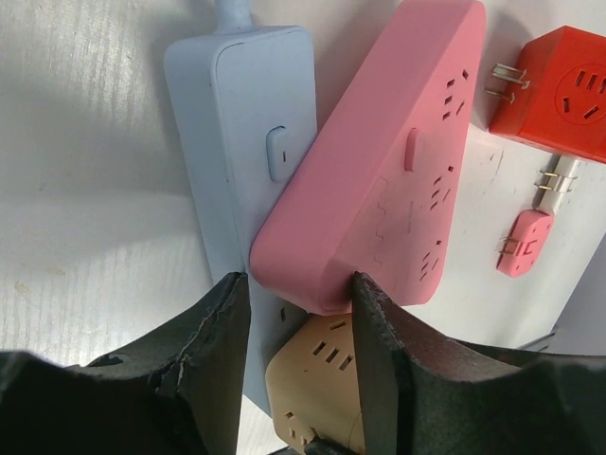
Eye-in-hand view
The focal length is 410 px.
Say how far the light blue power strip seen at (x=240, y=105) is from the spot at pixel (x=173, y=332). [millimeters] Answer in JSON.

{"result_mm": 73}

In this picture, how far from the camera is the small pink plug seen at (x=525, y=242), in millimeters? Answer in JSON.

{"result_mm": 423}

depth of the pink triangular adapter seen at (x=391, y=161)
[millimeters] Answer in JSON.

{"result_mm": 152}

